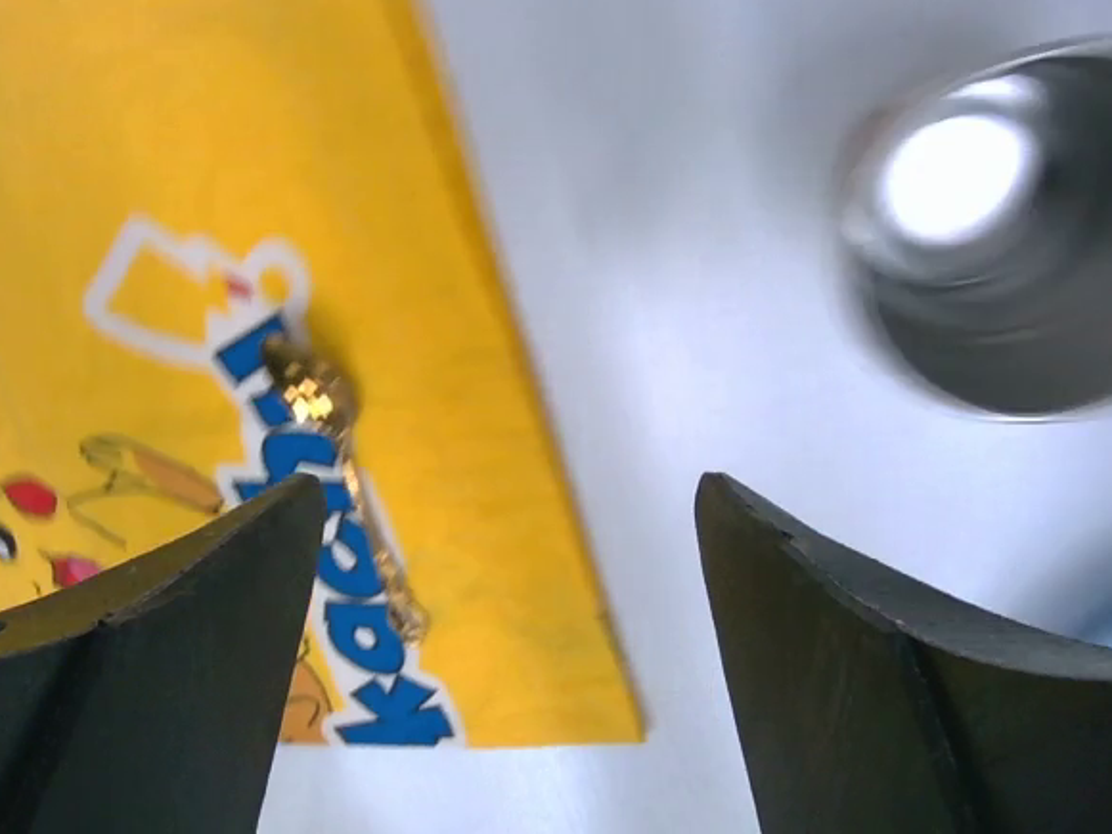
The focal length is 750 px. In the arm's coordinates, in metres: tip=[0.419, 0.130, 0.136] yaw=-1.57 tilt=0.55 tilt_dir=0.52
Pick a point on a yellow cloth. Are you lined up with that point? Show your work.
Yellow cloth: pixel (184, 136)
Spot straight below the gripper: (618, 302)
Error right in the picture: about -0.170 m
Error up in the picture: about 0.051 m
Picture right, in the arm's axes = (cos(yaw), sin(yaw)) = (cos(-1.57), sin(-1.57)) = (0.001, -1.000)
Picture up, in the arm's axes = (-sin(yaw), cos(yaw)) = (1.000, 0.001)
Move = error right * picture right + error up * picture up = -0.170 * (0.001, -1.000) + 0.051 * (1.000, 0.001) = (0.051, 0.170) m
Goal = tip + move = (0.419, 0.130) + (0.051, 0.170) = (0.470, 0.300) m
Length of the move = sqrt(0.051^2 + 0.170^2) = 0.177 m
Lined up (within 0.02 m)? 0.177 >= 0.02, so no
